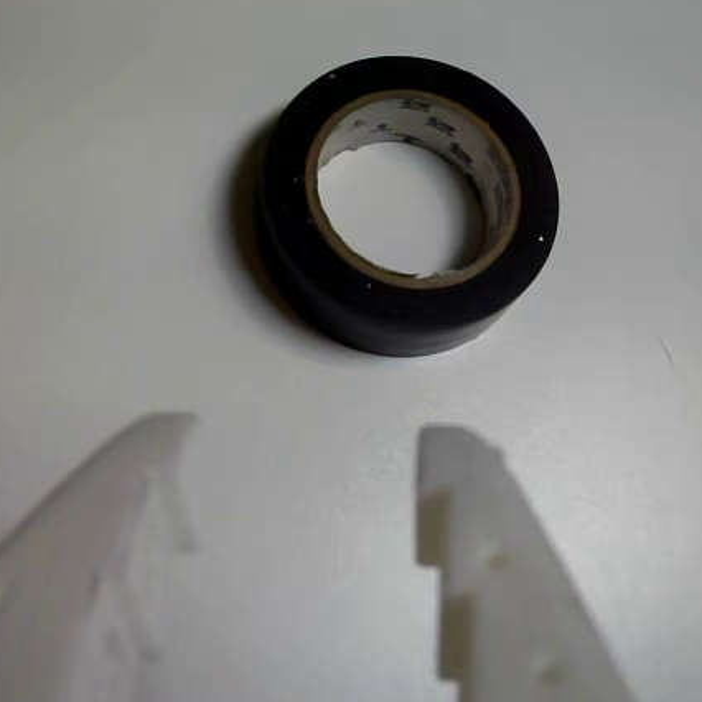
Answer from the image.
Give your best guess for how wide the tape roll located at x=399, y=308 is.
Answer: 9.3 centimeters.
